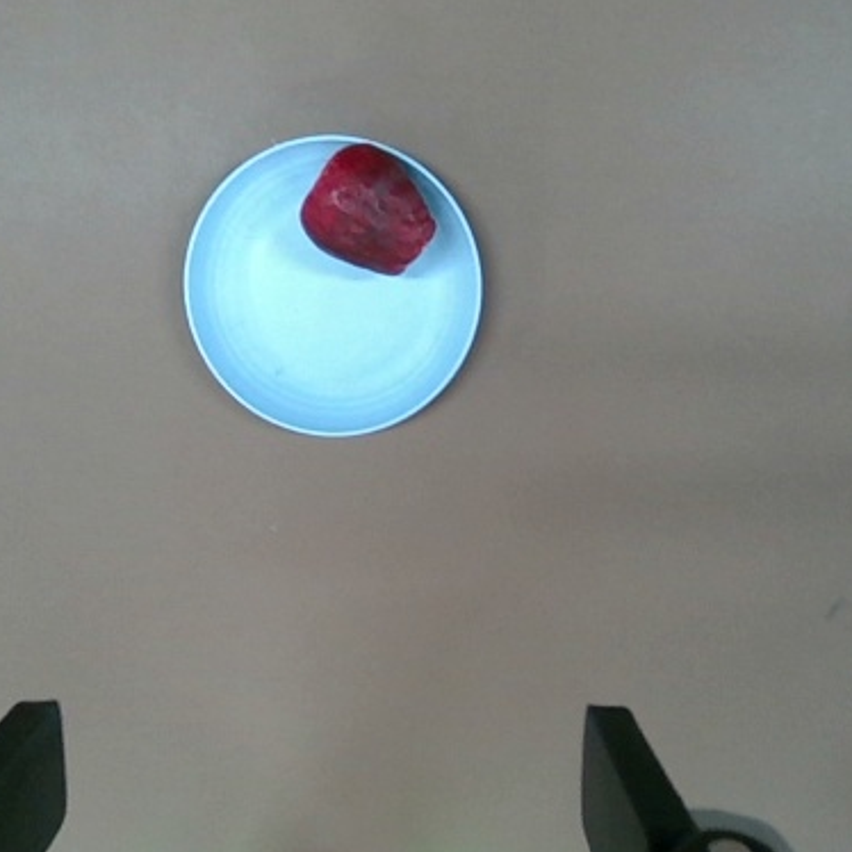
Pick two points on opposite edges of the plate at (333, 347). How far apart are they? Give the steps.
Real span ~ 19.8 cm
Edges: (185, 285), (481, 285)
Span in pixels = 481 - 185 = 296 px
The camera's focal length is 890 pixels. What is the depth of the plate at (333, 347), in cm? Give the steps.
Depth = focal length * real span / span in pixels = 890 * 19.8 / 296 = 59.5 cm
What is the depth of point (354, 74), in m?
0.579
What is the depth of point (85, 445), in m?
0.643
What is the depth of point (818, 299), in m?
0.594
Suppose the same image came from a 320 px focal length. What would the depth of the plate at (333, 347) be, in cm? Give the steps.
Depth = focal length * real span / span in pixels = 320 * 19.8 / 296 = 21.4 cm
